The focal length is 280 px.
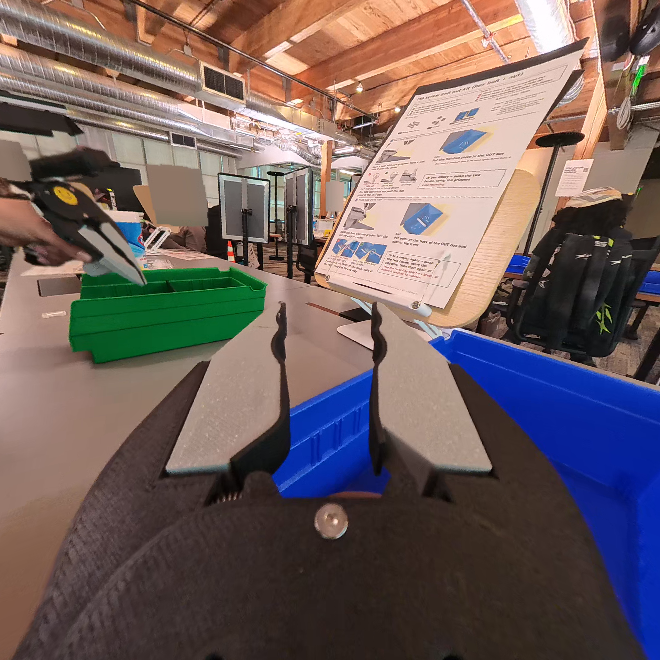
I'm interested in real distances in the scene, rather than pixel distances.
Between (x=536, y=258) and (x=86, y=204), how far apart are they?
2035 mm

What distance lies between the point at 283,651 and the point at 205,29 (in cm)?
613.2

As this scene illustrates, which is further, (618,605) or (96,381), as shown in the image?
(96,381)

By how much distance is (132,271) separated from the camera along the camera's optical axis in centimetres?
42.8

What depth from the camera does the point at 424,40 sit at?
352.3 cm

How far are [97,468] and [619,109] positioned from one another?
21.471ft

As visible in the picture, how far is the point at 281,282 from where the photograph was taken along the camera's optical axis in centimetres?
102.1

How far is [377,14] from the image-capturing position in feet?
11.519

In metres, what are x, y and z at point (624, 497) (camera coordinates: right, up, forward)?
(0.269, -0.153, 0.253)

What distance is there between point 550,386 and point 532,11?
11.789ft

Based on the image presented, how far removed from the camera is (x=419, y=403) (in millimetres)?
78

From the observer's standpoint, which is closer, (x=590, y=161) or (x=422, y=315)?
(x=422, y=315)

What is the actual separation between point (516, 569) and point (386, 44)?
5.601 m

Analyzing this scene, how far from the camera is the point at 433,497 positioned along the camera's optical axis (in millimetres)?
66

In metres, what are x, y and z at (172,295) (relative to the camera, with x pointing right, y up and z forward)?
(-0.241, 0.053, 0.423)

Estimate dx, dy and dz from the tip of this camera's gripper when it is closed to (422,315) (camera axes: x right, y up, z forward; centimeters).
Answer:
(13.2, 0.7, 23.9)

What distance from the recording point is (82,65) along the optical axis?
4.671 m

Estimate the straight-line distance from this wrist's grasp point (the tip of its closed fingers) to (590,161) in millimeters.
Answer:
5230

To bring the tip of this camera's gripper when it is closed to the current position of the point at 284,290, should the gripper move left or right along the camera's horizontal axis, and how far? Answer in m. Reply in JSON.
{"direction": "left", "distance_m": 0.150}

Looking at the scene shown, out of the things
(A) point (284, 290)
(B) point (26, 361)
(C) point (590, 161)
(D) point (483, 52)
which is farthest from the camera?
(D) point (483, 52)

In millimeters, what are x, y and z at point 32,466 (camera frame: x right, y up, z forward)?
(-268, -123, 249)

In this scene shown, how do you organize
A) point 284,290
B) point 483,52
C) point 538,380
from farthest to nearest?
point 483,52, point 284,290, point 538,380

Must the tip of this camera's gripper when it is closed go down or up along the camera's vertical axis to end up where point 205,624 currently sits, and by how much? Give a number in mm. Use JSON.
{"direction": "down", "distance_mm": 55}

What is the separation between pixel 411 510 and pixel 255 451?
0.036 metres

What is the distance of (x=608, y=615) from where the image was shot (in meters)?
0.043

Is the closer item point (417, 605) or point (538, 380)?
point (417, 605)

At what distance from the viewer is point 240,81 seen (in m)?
4.162
